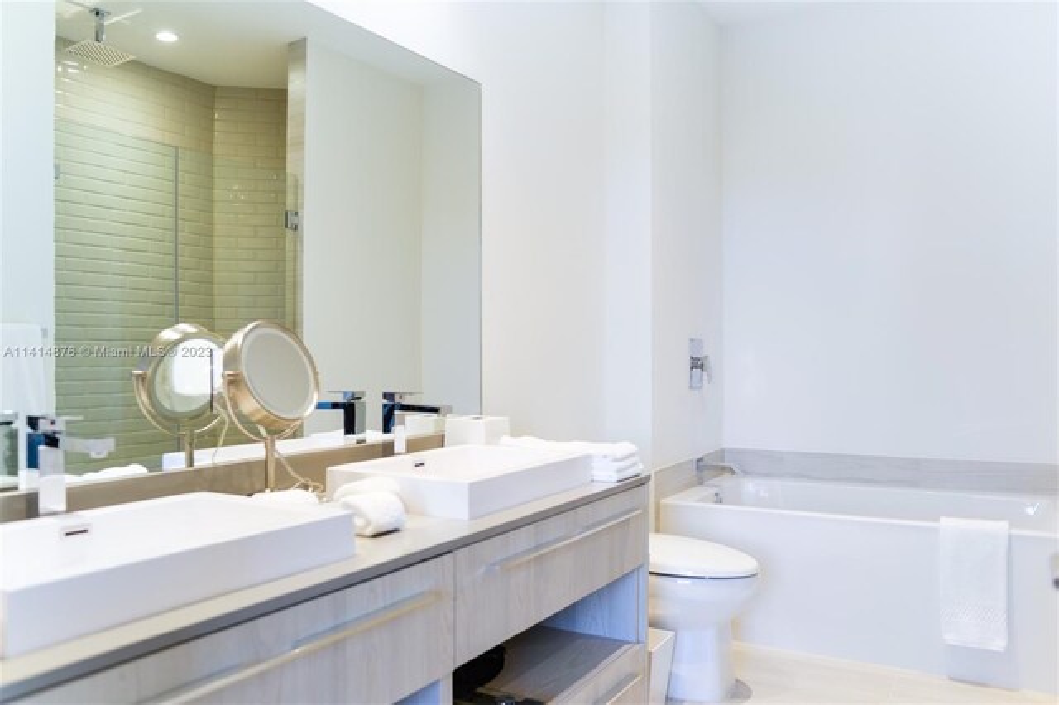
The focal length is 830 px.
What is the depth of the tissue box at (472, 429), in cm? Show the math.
Opposite edges: (444, 431), (509, 429)
Actual size ≈ 17.9 cm
Size in the image = √((509 - 444)² + (431 - 429)²) = 65 px
Depth = focal length · actual size / size in the image = 830 · 17.9 / 65 = 228.6 cm
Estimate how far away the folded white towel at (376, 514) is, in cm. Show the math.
Opposite edges: (338, 504), (403, 504)
Actual size ≈ 11.1 cm
Size in the image = 403 - 338 = 65 px
Depth = focal length · actual size / size in the image = 830 · 11.1 / 65 = 141.7 cm
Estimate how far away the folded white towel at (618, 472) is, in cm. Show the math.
Opposite edges: (592, 472), (643, 470)
Actual size ≈ 12.5 cm
Size in the image = √((643 - 592)² + (472 - 470)²) = 51 px
Depth = focal length · actual size / size in the image = 830 · 12.5 / 51 = 203.4 cm
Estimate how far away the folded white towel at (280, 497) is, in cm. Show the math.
Opposite edges: (250, 496), (318, 496)
Actual size ≈ 12.6 cm
Size in the image = 318 - 250 = 68 px
Depth = focal length · actual size / size in the image = 830 · 12.6 / 68 = 153.8 cm
